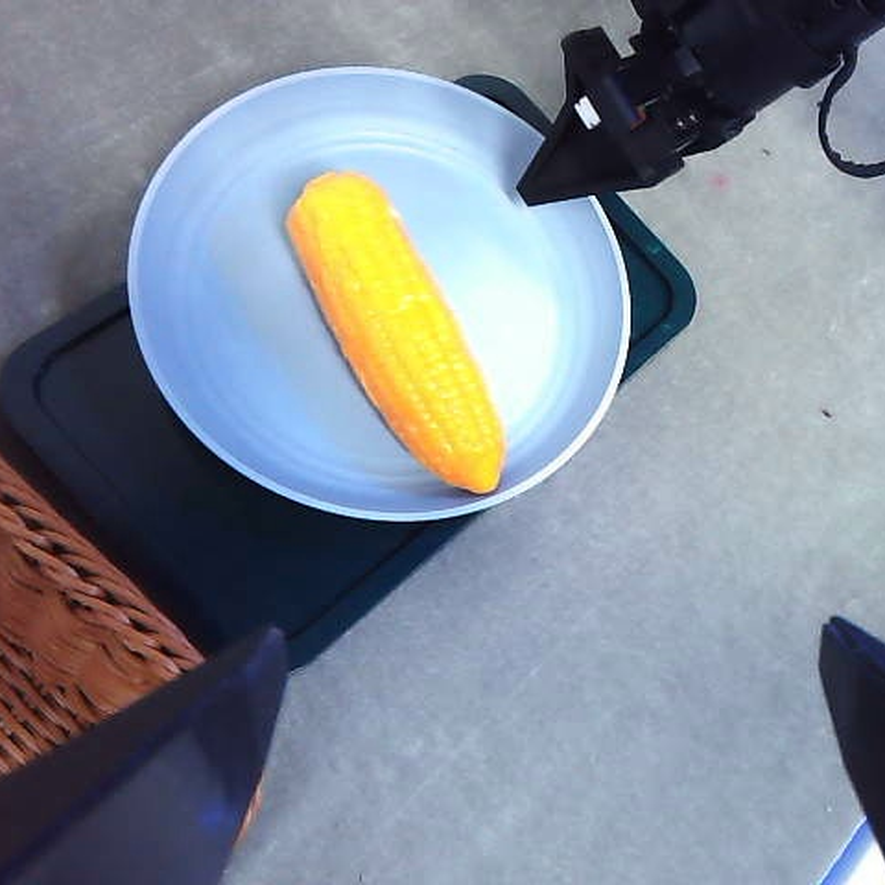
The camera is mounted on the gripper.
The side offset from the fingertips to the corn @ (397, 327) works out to 2.5 in to the left.
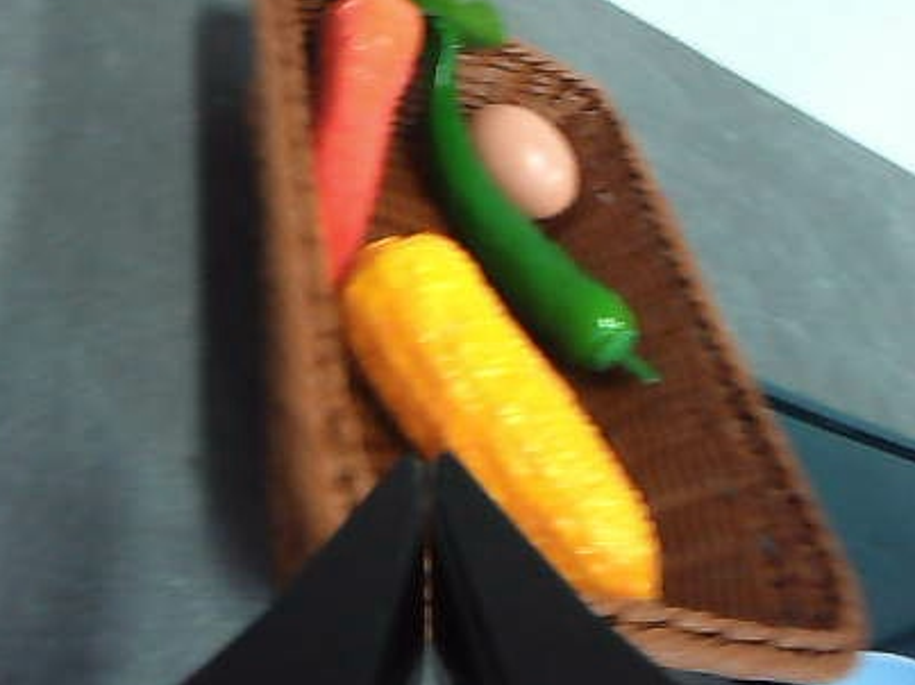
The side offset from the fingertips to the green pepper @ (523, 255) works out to 1.5 in to the right.
